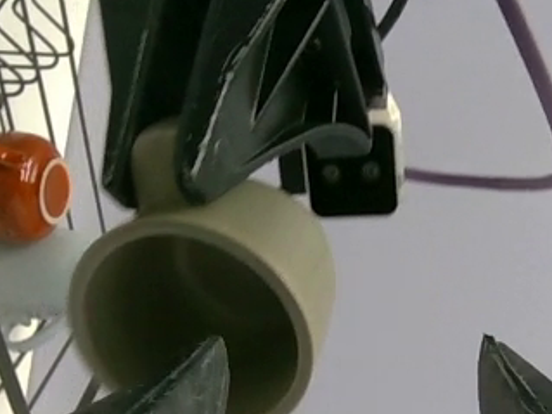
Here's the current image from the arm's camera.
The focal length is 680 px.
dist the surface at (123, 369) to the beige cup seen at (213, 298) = 3.4 cm
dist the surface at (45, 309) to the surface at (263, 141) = 41.7 cm
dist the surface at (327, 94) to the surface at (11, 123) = 46.2 cm
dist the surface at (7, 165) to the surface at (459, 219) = 41.1 cm
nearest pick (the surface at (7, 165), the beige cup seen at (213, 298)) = The beige cup seen at (213, 298)
